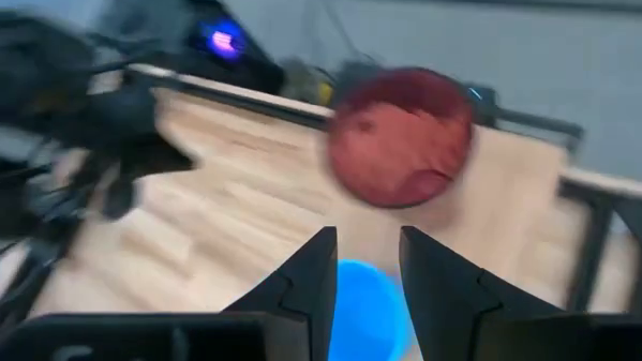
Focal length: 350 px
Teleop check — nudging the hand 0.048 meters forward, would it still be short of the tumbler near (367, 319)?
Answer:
yes
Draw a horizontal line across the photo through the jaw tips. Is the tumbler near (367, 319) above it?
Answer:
no
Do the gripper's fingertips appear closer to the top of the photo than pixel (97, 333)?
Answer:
yes
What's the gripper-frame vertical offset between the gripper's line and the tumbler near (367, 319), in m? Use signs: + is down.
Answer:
+0.120
